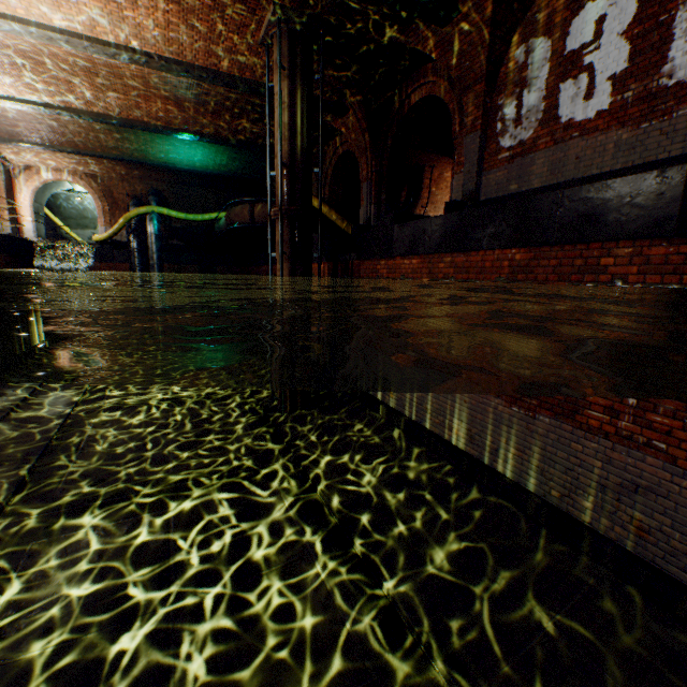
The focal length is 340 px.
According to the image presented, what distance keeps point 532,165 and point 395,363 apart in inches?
199

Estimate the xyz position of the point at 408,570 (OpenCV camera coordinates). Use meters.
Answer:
(0.88, 3.08, 4.66)

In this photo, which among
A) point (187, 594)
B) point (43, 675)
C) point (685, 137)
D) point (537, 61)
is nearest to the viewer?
point (43, 675)

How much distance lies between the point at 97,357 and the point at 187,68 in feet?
40.6

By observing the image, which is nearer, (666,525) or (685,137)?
(666,525)

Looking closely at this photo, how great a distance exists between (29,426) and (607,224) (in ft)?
40.4

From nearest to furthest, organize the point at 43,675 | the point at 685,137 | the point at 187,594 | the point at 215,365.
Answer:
1. the point at 43,675
2. the point at 187,594
3. the point at 685,137
4. the point at 215,365

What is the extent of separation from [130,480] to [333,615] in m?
4.94

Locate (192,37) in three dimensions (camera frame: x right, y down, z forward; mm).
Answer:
(-3777, -7674, 8602)

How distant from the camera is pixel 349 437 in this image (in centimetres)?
794

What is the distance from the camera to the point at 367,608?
4.25 meters

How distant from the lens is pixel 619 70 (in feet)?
18.7

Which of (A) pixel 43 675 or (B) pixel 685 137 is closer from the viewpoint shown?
(A) pixel 43 675

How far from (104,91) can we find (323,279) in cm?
965

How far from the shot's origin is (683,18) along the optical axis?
196 inches

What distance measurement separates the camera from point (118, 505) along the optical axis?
602cm

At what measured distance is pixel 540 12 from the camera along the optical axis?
6.79 metres

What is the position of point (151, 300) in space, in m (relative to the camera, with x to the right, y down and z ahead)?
(-11.72, -2.66, 21.02)

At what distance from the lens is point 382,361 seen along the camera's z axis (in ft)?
28.2

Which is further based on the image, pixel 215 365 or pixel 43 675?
pixel 215 365

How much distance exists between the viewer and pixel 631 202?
3756mm

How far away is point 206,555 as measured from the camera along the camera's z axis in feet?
17.1

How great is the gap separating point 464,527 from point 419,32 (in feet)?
34.1
